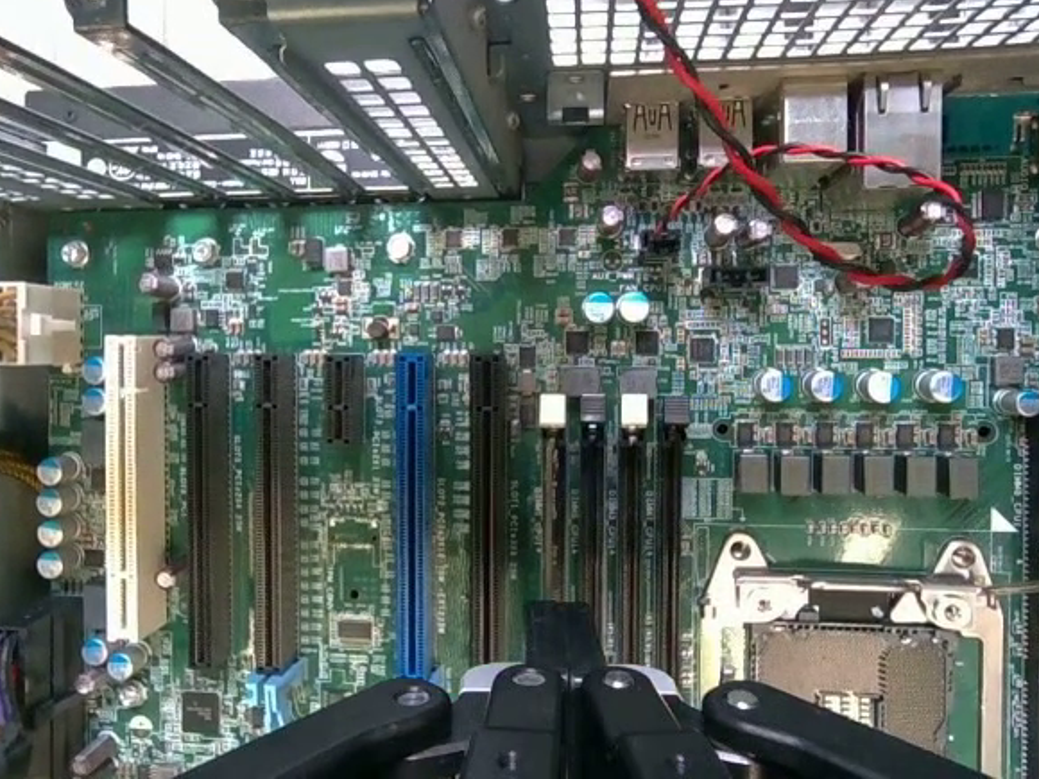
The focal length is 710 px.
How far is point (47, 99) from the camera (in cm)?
12.4
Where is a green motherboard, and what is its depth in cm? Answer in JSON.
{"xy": [409, 455], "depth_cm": 19.2}
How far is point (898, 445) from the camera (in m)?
0.18
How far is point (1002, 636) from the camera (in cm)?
18.1
